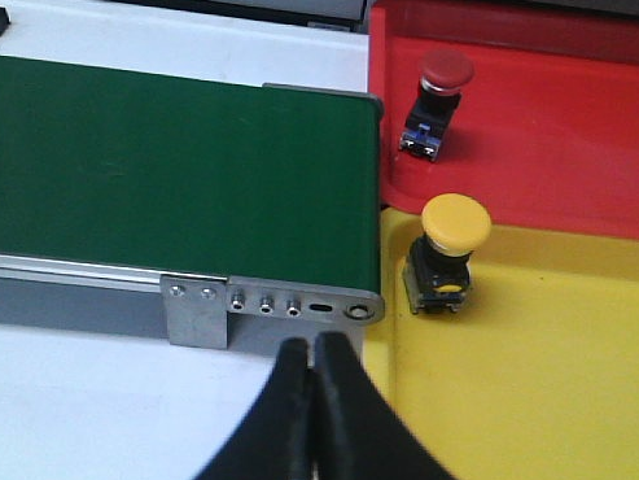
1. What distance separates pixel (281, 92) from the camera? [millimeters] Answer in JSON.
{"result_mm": 408}
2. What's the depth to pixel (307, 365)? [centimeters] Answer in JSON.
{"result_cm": 10.0}
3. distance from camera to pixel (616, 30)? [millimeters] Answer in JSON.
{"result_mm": 554}
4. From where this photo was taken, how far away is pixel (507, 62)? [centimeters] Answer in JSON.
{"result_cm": 56.7}
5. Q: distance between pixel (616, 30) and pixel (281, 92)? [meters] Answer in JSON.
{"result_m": 0.329}
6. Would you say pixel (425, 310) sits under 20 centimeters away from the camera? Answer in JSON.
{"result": false}
